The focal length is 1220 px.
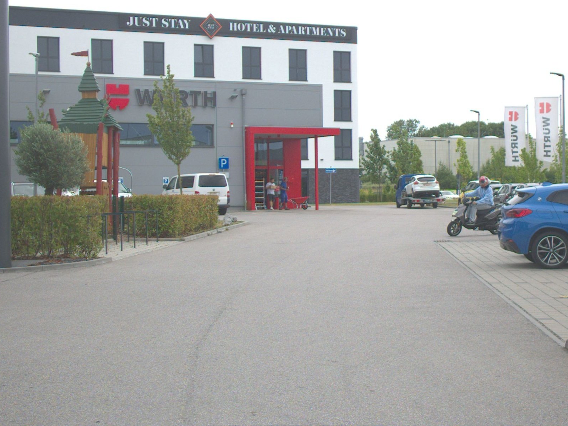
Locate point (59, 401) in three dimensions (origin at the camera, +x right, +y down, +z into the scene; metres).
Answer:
(-1.62, 1.35, 8.79)

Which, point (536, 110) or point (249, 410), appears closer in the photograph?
point (249, 410)

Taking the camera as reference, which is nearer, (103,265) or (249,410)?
(249,410)

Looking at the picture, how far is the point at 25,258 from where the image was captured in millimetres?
22568

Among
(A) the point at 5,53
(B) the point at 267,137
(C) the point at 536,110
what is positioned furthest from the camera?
(C) the point at 536,110

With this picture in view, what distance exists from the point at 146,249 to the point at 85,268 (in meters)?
5.47

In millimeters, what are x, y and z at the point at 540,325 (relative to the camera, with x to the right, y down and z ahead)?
(2890, 1254, 13708)

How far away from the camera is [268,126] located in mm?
63422

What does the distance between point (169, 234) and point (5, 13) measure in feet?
37.3

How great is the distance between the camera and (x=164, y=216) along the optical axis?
3172 centimetres

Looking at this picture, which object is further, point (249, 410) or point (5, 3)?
point (5, 3)

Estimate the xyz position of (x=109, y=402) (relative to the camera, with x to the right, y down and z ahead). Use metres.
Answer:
(-1.24, 1.34, 8.67)

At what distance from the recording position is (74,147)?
2967 centimetres

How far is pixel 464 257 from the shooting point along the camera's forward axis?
2520 centimetres

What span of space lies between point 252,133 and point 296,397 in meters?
55.1

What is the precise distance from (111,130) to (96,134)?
457 mm

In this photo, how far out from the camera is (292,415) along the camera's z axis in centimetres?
838

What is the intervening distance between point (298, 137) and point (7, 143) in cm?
4889

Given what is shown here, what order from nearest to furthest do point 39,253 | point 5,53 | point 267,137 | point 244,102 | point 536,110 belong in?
point 5,53 → point 39,253 → point 244,102 → point 267,137 → point 536,110

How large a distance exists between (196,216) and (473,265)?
11.9 metres

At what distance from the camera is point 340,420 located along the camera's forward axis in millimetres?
8076

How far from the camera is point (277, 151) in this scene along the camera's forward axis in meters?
68.9

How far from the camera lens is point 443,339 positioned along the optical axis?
12.4 metres
